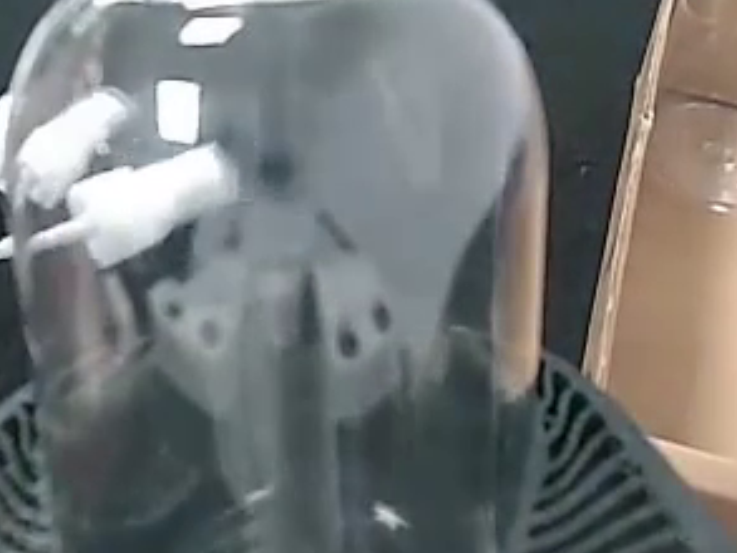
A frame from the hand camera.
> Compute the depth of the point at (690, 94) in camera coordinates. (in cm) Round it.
about 30cm
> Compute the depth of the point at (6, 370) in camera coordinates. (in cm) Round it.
about 24cm
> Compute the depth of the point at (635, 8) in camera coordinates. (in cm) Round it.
about 31cm
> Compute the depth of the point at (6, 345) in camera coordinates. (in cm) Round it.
about 25cm
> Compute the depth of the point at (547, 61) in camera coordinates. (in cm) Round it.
about 30cm
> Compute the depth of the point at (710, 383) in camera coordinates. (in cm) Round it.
about 26cm
